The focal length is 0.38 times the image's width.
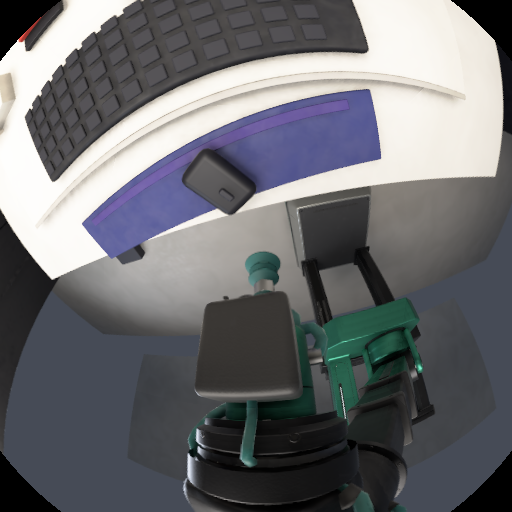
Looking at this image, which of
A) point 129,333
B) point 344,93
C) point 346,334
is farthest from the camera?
point 129,333

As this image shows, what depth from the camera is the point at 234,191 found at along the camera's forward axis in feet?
0.932

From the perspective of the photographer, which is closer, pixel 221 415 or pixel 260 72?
pixel 221 415

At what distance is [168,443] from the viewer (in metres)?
1.867

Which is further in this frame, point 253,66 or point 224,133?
point 224,133

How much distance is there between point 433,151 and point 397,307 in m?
0.473

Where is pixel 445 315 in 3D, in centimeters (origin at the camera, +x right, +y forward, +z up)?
(333.4, 212.5, -104.7)

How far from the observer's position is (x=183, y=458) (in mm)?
1661

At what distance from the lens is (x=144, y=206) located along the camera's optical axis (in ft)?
1.073

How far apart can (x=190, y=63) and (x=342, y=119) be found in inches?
9.12

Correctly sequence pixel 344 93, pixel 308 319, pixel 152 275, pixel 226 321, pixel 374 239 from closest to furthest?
pixel 226 321, pixel 344 93, pixel 374 239, pixel 152 275, pixel 308 319

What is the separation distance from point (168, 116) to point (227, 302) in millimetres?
280

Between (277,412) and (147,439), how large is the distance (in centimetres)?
412.8

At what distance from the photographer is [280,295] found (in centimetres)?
6.4

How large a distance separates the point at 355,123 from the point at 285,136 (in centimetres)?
12.0

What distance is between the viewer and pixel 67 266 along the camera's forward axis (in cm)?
44.9

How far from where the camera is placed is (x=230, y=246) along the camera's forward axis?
1.373m

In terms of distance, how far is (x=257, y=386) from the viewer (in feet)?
0.143

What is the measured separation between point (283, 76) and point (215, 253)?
1.303m

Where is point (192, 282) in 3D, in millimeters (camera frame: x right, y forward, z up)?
(-561, 1641, -234)

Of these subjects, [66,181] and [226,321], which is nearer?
[226,321]

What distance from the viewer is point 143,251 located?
4.478 feet

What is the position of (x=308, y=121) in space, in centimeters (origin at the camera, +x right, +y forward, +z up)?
(7.9, 23.6, 20.3)
